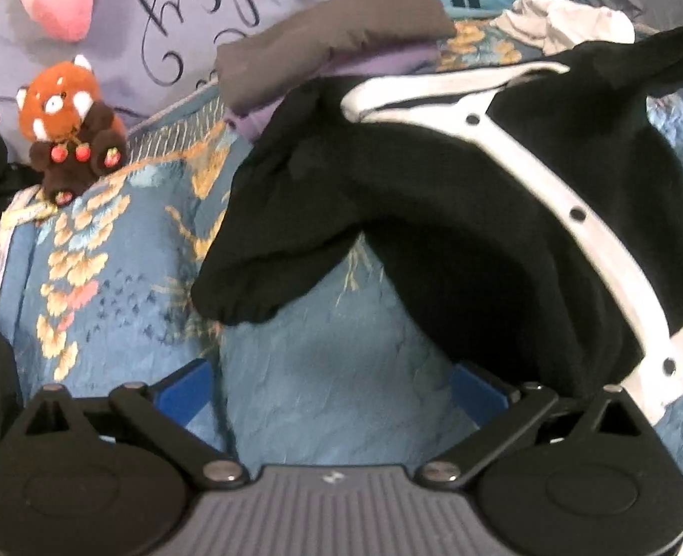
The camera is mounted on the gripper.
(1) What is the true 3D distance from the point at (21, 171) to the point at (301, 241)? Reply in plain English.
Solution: The estimated distance from the point at (301, 241) to the point at (21, 171) is 27.8 in.
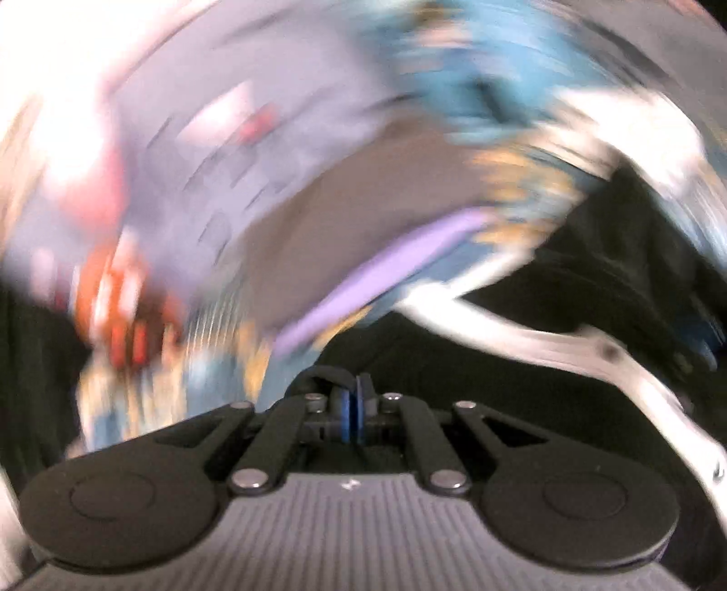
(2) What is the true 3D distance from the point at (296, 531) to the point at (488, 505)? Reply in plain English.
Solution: The estimated distance from the point at (488, 505) to the point at (296, 531) is 1.3 in.
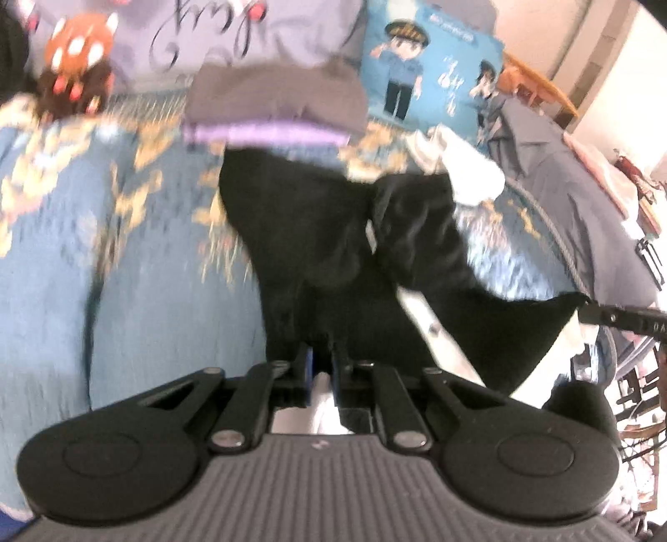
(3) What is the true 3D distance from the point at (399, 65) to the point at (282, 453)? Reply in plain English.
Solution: The estimated distance from the point at (282, 453) to the point at (399, 65) is 27.9 in.
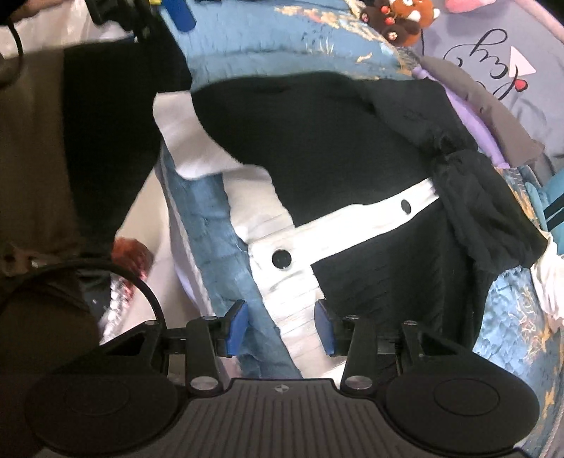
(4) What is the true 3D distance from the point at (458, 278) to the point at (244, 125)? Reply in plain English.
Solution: The estimated distance from the point at (244, 125) to the point at (458, 278) is 8.6 in.
